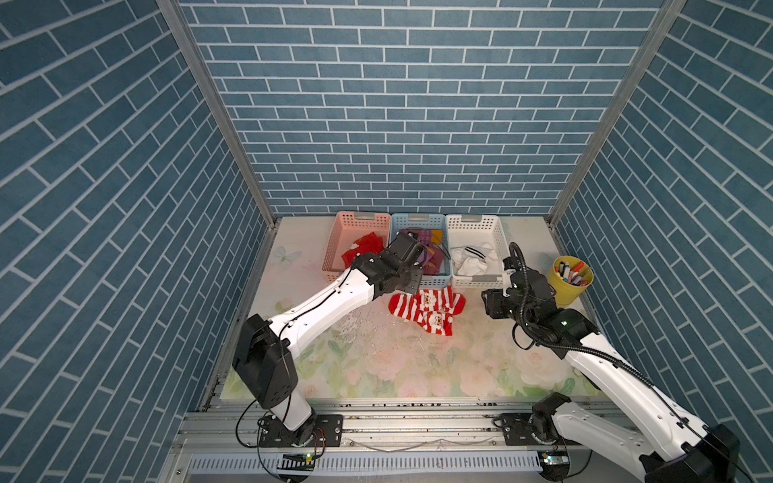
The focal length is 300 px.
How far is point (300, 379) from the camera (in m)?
0.83
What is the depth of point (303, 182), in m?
1.13
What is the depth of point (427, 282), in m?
0.99
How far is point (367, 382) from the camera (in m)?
0.83
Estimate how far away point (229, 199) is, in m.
0.98
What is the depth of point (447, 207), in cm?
122.9
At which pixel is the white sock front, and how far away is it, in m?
(482, 250), 1.073 m
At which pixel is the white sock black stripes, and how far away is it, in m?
(474, 262), 1.005 m
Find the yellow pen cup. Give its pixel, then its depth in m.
(571, 276), 0.924 m
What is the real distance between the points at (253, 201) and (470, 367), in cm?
97.3
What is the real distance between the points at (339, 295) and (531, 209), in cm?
100.4
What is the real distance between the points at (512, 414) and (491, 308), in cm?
31.0
